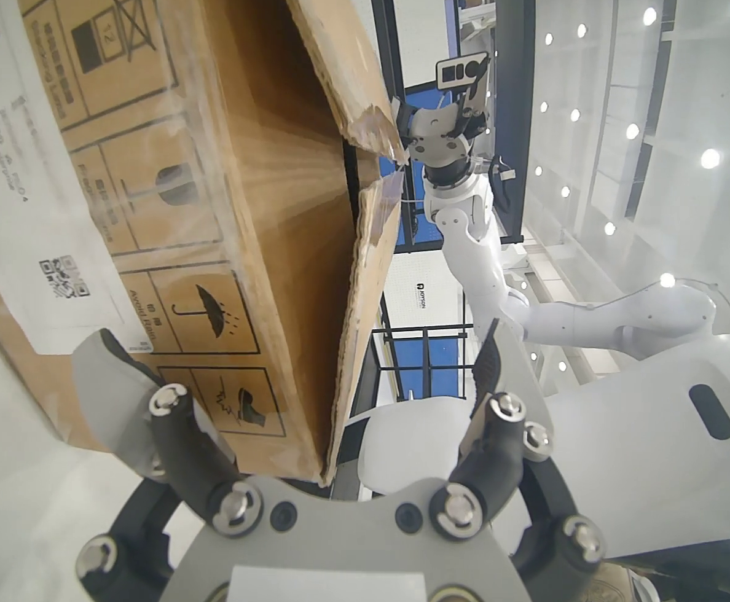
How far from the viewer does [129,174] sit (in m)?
0.076

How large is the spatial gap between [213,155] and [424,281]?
3.581 meters

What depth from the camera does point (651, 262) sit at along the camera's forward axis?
13.417 ft

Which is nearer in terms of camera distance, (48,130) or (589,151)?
(48,130)

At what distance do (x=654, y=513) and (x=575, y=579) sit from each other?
15.70 inches

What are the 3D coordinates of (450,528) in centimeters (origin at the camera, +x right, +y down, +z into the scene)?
(1.5, 4.1, 5.1)

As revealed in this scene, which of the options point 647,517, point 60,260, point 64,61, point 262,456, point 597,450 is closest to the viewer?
point 64,61

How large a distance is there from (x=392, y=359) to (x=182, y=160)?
409.4 cm

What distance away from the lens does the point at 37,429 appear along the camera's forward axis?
129mm

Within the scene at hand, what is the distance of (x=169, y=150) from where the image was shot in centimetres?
7.3

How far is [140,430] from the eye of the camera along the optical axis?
2.94 inches

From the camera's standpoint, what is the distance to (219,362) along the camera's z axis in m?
0.099

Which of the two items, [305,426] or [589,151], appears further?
[589,151]

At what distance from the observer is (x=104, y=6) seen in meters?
0.060

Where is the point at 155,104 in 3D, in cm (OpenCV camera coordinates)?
(-5.2, -4.9, 6.9)

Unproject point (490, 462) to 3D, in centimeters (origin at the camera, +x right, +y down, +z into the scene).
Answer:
(3.0, 3.9, 7.0)

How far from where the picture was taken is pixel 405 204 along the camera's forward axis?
978 mm

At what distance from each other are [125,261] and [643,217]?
5.841m

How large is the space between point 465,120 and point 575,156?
20.139 feet

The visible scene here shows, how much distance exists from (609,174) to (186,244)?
6101mm

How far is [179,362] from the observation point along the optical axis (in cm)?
10.2

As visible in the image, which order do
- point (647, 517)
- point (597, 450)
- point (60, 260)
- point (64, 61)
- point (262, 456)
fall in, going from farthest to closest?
1. point (597, 450)
2. point (647, 517)
3. point (262, 456)
4. point (60, 260)
5. point (64, 61)

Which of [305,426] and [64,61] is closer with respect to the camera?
[64,61]
